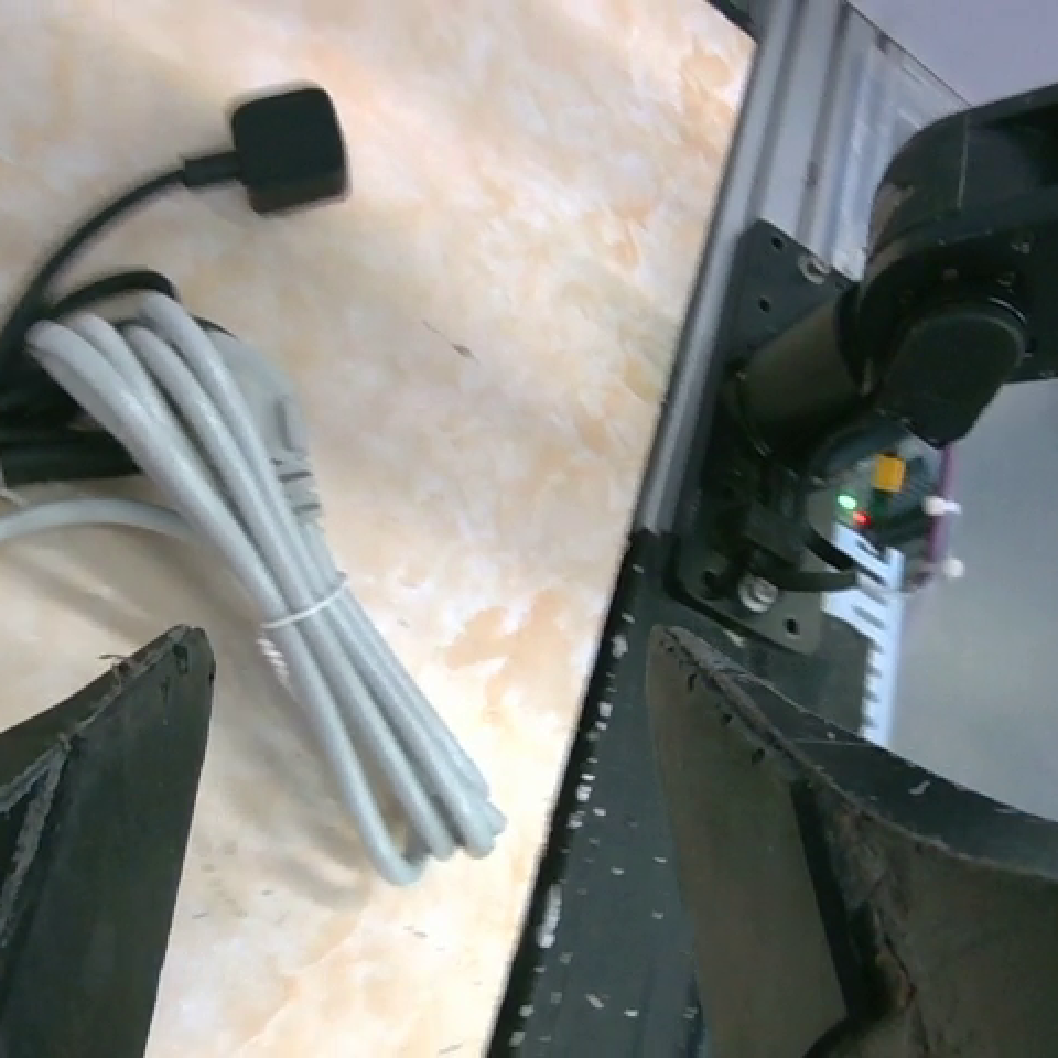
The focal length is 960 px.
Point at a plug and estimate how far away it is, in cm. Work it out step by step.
Location: (285, 159)
Edges: (184, 173), (343, 137)
Size in pixels = sqrt((343 - 184)^2 + (173 - 137)^2) = 163 px
Actual size: about 5.3 cm
Distance from the camera = focal length * actual size / size in pixels = 960 * 5.3 / 163 = 31.2 cm
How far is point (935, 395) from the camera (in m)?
0.30
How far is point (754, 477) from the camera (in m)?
0.38
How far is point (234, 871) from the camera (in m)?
0.26
